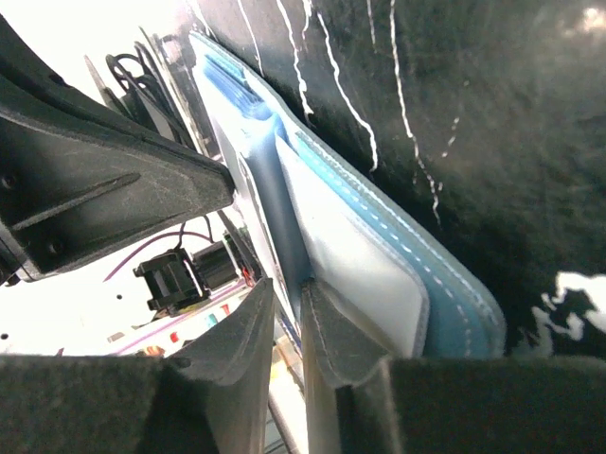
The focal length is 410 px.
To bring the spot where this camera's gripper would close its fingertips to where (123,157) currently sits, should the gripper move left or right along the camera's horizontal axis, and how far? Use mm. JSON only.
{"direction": "left", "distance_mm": 60}

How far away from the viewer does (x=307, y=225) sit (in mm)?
116

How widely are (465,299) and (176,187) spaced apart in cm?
12.3

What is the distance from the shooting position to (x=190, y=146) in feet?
1.43

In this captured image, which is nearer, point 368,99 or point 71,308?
point 368,99

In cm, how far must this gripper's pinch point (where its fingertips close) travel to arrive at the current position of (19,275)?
10.6

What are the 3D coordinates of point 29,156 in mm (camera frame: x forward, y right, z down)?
(146, -100, -26)

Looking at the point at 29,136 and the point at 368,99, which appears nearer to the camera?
the point at 368,99

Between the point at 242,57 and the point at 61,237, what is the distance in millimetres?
104

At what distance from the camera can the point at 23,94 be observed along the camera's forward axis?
13.8cm

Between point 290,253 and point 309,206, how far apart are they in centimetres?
2.5

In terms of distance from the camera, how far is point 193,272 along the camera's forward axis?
1.805ft

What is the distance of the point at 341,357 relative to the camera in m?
0.08

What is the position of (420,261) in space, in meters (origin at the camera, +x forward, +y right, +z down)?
(0.068, 0.019, 0.006)

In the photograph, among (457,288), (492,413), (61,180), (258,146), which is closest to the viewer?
(492,413)

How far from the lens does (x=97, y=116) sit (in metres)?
0.15

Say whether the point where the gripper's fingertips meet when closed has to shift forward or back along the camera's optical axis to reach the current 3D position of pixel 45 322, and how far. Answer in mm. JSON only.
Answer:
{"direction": "forward", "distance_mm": 308}

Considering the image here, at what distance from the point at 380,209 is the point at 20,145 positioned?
0.14m

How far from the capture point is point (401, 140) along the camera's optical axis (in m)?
0.07

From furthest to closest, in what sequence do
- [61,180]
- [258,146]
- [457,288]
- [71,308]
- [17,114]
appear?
[71,308], [61,180], [17,114], [258,146], [457,288]

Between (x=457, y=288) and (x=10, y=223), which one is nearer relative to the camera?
(x=457, y=288)

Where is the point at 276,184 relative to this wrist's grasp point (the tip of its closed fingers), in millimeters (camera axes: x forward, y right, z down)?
(-34, -1, -32)

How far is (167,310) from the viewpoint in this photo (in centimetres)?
51.8

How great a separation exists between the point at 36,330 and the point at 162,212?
401 mm

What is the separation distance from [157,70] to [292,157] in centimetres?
35.8

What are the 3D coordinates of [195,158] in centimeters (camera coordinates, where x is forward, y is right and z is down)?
(15.8, -4.2, -2.7)

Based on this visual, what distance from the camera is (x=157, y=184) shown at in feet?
0.51
